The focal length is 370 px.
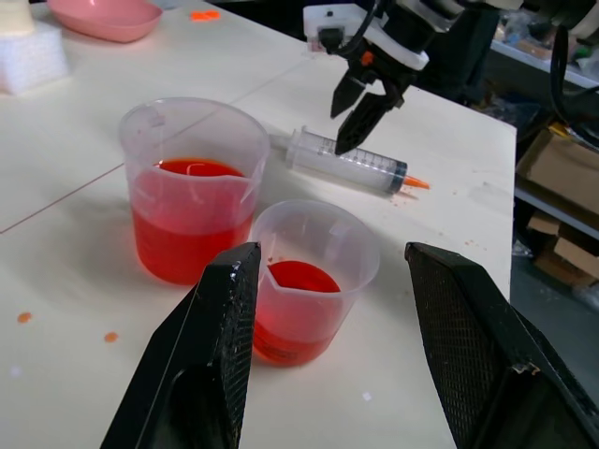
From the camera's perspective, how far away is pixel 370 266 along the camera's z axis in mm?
226

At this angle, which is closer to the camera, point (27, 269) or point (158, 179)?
point (158, 179)

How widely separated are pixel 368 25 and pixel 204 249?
0.703 ft

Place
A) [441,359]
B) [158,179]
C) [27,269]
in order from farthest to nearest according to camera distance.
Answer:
[27,269] → [158,179] → [441,359]

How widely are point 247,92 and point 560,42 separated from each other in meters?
0.369

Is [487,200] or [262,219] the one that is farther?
[487,200]

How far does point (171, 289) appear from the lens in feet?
0.884

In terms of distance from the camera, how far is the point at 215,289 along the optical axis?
2.80 inches

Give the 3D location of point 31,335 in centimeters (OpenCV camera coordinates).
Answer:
(-16.4, 6.8, 22.6)

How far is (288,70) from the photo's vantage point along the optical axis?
60.9cm

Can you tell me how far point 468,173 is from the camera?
1.636ft

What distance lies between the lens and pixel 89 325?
238 millimetres

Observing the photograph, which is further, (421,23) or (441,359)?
(421,23)

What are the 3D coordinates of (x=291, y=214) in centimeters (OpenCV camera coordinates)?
(-0.4, -0.7, 24.4)

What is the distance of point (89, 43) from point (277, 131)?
306 mm

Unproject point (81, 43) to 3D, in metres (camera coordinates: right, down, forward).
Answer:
(-0.299, -0.254, 0.509)

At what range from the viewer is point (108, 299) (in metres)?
0.253

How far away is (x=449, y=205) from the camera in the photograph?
17.05 inches

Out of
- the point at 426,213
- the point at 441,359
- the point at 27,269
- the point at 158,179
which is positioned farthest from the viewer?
the point at 426,213

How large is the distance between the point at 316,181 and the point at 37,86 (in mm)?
333

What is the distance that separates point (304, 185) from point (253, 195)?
0.160 meters

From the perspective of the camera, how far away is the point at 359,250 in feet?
0.788

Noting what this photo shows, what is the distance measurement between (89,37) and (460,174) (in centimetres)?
55.4
